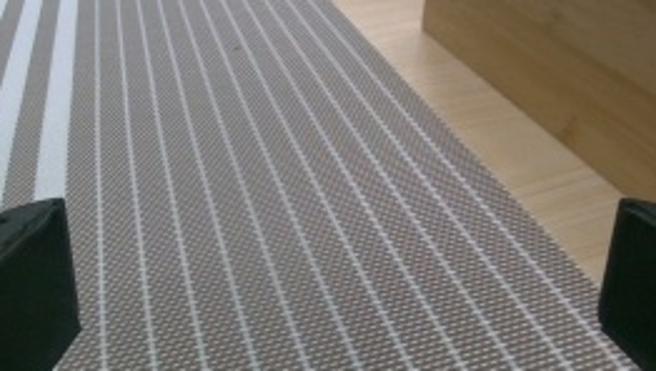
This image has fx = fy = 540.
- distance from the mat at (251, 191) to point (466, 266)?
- Roughly 3.0 inches.
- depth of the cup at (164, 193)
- Not in view.
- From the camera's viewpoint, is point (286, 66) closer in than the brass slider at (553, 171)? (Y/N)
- Not in this picture.
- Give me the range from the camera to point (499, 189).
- Roughly 7.9 inches.
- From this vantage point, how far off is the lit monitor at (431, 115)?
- Not visible.
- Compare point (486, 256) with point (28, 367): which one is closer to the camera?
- Point (28, 367).
